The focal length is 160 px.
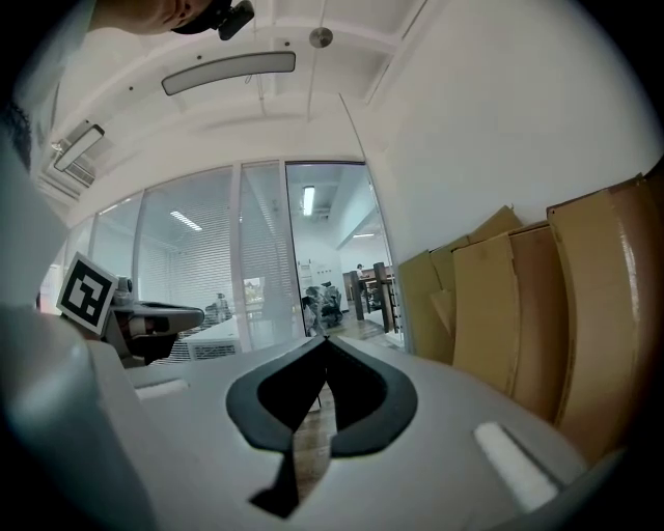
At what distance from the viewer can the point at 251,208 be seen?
1.164 m

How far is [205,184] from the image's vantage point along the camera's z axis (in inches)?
43.41

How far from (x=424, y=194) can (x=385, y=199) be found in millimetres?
393

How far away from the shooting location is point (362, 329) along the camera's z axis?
2810mm

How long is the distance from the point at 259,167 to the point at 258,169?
26 mm

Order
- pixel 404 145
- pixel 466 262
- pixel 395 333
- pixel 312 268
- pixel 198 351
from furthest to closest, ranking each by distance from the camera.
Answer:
pixel 312 268 → pixel 395 333 → pixel 404 145 → pixel 198 351 → pixel 466 262

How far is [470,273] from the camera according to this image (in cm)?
58.1

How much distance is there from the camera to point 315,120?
143.3cm

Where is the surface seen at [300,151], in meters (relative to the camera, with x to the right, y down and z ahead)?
(-0.280, -1.042, 1.322)

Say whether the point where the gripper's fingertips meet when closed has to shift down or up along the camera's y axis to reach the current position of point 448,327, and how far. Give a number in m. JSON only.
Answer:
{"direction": "down", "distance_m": 0.279}

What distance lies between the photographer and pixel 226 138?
1.200 m

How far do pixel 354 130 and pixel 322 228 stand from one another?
3317 millimetres

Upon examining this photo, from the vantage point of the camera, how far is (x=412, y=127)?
107.6cm

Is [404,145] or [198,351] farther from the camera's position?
[404,145]

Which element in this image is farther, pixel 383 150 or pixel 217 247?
pixel 383 150

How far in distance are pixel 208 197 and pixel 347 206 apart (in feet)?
8.630

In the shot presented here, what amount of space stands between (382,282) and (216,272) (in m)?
2.103

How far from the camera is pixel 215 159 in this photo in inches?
45.12

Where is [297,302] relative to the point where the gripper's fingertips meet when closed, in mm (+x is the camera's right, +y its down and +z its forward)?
(-230, 256, 1007)

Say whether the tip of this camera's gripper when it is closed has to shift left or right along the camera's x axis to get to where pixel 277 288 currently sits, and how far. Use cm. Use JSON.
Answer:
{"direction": "left", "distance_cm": 37.7}

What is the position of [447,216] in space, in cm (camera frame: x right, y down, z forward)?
(82.2, -30.6, 92.0)

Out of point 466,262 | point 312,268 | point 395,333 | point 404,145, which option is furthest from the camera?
point 312,268

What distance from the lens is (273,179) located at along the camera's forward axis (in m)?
1.241

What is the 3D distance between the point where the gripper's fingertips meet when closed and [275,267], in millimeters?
1106

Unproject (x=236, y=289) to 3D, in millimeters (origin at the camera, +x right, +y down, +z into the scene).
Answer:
(-683, 218, 1038)

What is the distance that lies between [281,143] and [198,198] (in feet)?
3.055

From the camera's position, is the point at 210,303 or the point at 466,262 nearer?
the point at 466,262
